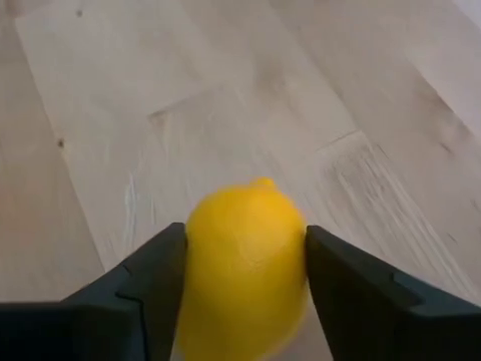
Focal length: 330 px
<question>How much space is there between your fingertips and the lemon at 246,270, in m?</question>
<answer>The fingertips are 0.016 metres from the lemon at 246,270.</answer>
